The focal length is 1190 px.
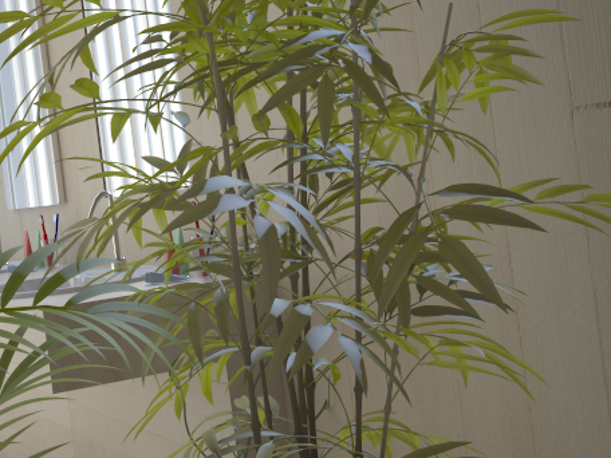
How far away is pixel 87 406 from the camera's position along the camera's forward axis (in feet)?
11.5

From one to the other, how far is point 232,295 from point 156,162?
23 cm

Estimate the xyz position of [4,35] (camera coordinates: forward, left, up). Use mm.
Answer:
(1263, 328, 211)

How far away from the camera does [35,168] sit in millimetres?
4055

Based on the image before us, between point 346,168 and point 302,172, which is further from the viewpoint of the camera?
point 302,172

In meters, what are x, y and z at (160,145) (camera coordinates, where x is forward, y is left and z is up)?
(3.13, 0.39, 0.22)

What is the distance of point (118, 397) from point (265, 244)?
227 centimetres

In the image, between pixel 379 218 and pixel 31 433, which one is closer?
pixel 379 218

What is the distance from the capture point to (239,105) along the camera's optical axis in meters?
1.84

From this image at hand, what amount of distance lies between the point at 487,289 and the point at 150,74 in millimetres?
2124

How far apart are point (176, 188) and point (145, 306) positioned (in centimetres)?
14

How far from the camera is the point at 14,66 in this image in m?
4.13

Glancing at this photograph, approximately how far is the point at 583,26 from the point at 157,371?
1.23 metres

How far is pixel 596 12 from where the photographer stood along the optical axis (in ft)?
5.58

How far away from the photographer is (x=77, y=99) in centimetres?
366

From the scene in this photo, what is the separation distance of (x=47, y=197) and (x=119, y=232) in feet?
2.01

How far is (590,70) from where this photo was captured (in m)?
1.73

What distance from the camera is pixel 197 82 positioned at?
4.90 ft

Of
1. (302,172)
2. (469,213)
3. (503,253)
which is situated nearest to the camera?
(469,213)

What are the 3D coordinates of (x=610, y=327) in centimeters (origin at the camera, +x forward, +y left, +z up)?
(177, -43, -14)

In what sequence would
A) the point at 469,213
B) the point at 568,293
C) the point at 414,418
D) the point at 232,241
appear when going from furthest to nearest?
the point at 414,418 > the point at 568,293 > the point at 232,241 > the point at 469,213

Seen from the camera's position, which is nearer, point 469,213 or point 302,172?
point 469,213

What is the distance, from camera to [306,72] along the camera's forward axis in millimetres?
1143
